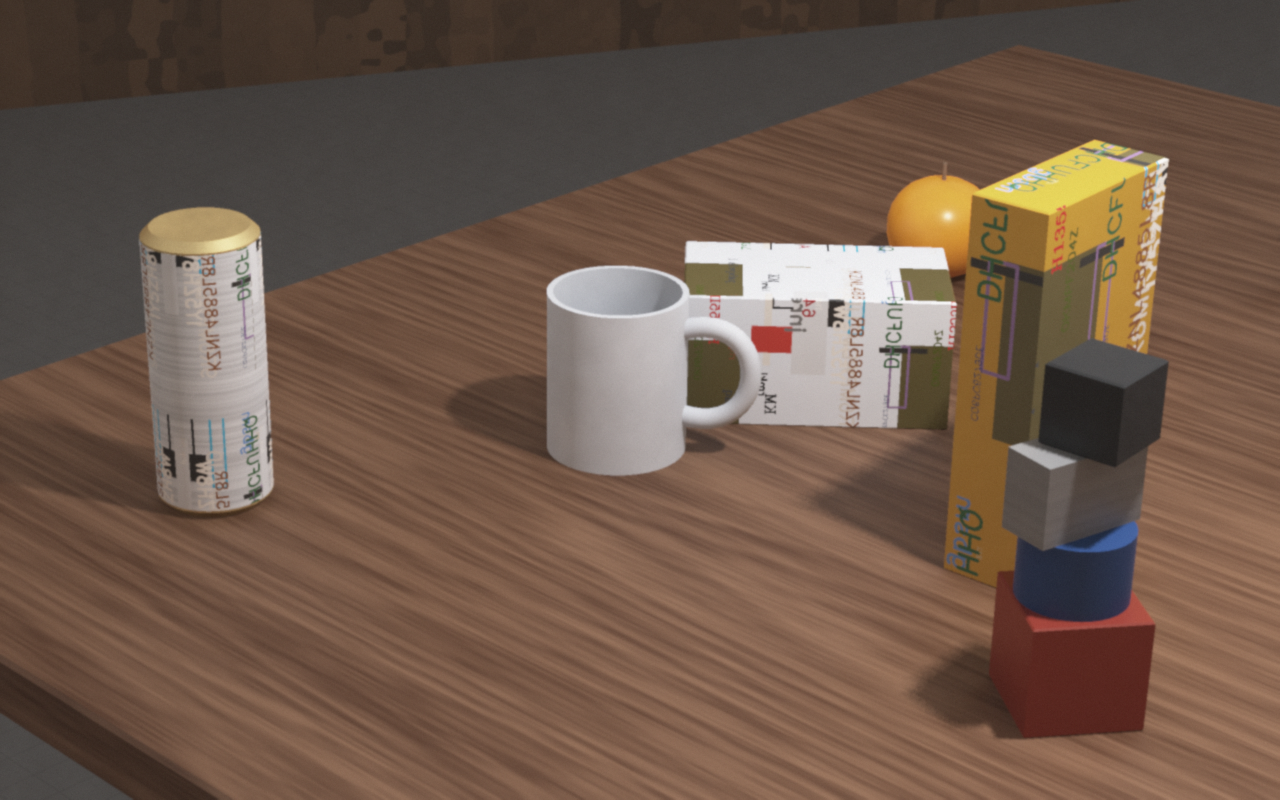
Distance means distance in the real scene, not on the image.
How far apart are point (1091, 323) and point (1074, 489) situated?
0.138 metres

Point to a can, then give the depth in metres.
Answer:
[207, 360], 1.069 metres

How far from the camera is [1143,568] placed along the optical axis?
42.26 inches

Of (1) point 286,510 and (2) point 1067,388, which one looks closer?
(2) point 1067,388

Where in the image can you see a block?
(1068, 494)

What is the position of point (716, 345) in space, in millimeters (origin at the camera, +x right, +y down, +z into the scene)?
(38, -27, 1189)

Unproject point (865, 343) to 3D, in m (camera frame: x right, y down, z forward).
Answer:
(0.111, -0.028, 1.186)

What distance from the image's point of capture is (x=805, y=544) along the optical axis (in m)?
1.089

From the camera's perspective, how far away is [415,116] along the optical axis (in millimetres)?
4085

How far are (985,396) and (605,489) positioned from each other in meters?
0.203

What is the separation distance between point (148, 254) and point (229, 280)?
0.037 meters

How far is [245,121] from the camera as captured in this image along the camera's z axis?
4045 millimetres

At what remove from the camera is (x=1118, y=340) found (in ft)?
3.465

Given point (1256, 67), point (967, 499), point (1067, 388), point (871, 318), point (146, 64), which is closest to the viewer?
point (1067, 388)

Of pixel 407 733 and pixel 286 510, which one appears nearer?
pixel 407 733

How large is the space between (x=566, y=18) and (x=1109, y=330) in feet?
11.303

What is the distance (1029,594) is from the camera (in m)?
0.935

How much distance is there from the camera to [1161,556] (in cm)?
108.4

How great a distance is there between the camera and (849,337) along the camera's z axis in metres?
1.185
